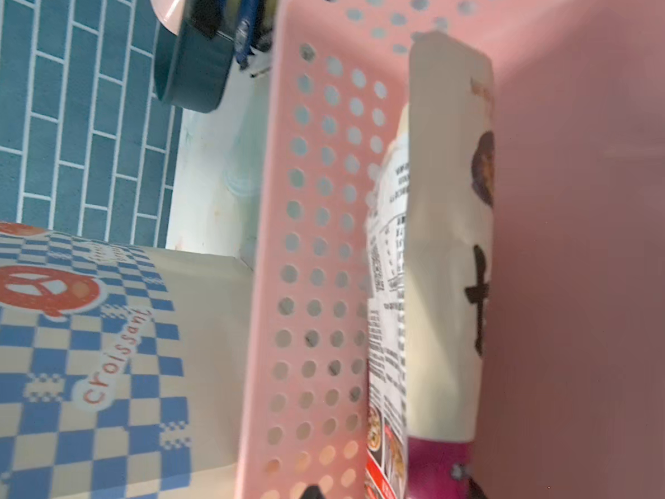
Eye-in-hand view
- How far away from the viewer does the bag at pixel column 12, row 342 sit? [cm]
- Depth: 18.1 cm.
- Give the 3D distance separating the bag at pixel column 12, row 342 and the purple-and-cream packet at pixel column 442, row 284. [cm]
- 19.6 cm or so.
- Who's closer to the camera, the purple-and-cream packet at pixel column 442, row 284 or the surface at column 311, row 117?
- The purple-and-cream packet at pixel column 442, row 284, by the look of it.
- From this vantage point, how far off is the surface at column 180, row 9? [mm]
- It's about 520 mm away.
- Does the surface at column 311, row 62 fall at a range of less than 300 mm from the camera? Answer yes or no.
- yes
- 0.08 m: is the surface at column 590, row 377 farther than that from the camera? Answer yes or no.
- yes
